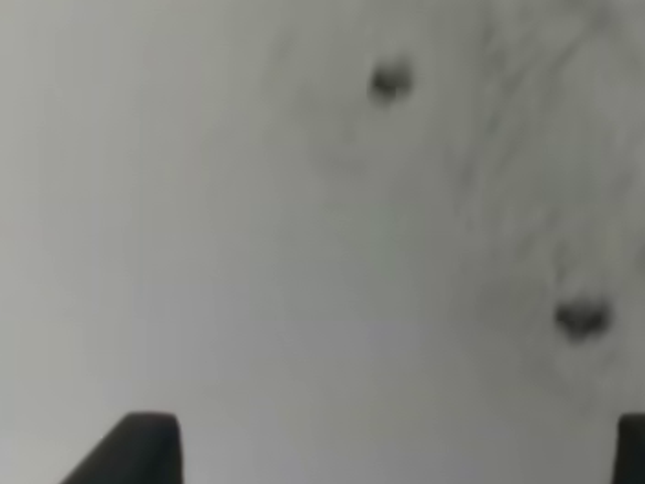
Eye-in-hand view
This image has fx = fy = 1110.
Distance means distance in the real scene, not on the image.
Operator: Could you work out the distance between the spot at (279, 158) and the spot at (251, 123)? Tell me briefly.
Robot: Close to 0.9 centimetres.
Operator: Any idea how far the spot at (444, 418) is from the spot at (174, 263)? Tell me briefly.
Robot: ~6.9 centimetres
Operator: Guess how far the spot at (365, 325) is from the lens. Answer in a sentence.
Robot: It's 24.4 centimetres away.
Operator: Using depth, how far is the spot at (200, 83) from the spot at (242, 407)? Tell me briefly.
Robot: Somewhere around 7.8 centimetres.
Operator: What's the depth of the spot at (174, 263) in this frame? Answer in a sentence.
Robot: That's 25.1 centimetres.
